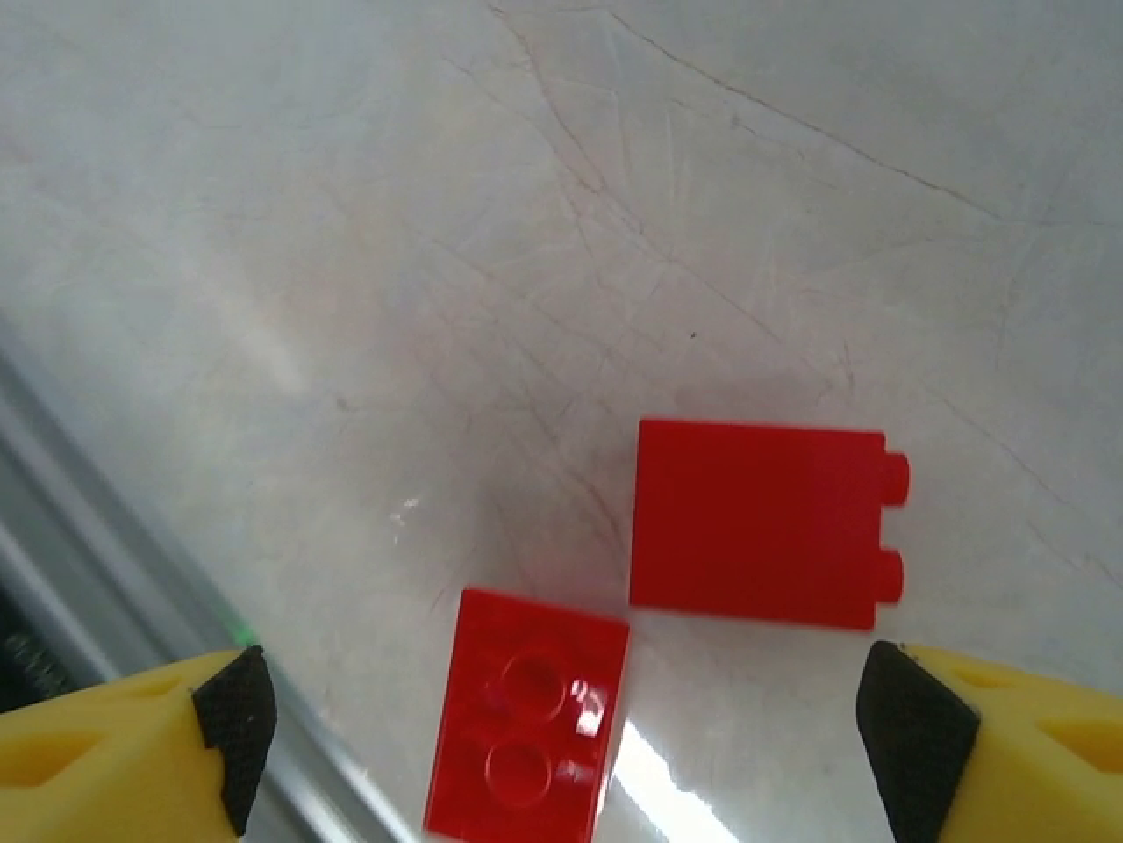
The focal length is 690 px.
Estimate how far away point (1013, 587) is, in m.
0.13
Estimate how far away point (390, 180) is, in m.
0.16
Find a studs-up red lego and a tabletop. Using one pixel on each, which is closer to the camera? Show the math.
Studs-up red lego: pixel (527, 729), depth ≈ 12.5 cm
Tabletop: pixel (351, 211), depth ≈ 16.0 cm
Compare the depths: 12.5 < 16.0
Answer: studs-up red lego
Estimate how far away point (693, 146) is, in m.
0.14
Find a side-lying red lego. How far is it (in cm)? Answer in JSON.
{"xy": [758, 522], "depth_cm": 10.9}
